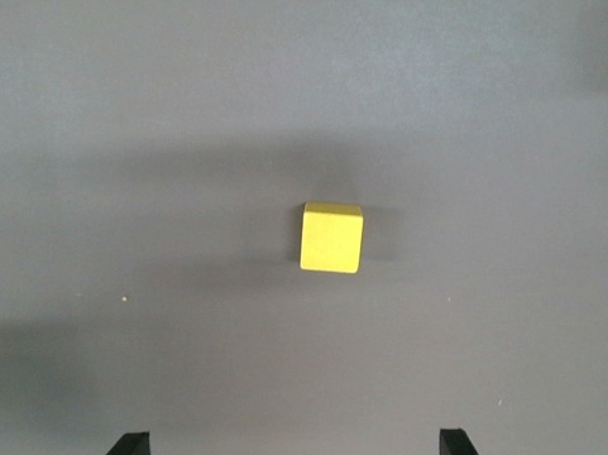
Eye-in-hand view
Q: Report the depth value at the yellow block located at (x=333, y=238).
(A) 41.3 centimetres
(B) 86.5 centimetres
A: A
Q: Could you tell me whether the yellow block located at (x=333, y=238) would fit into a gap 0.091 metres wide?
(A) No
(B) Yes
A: B
